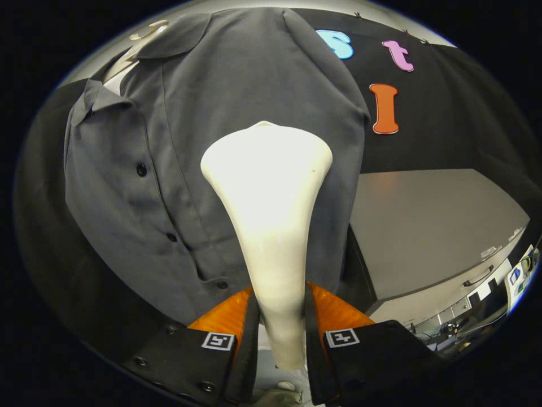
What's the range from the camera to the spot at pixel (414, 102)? 25.0 in
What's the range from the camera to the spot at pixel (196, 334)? 2.3 in
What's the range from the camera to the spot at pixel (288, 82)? 5.3 in
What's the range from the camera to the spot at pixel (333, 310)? 3.5 in
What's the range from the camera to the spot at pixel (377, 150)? 33.0 in
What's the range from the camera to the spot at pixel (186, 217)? 7.6 in
